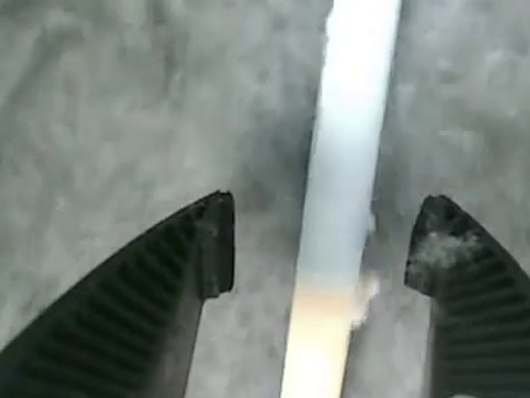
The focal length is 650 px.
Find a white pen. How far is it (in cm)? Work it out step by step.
Pixel: (362, 50)
Endpoints: (310, 158), (376, 166)
Size in pixels = √((376 - 310)² + (166 - 158)²) = 66 px
True size ≈ 1.3 cm
Distance = focal length × true size / size in pixels = 650 × 1.3 / 66 = 12.8 cm
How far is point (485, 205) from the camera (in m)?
0.133
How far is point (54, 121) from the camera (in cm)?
12.7
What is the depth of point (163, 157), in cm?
13.0
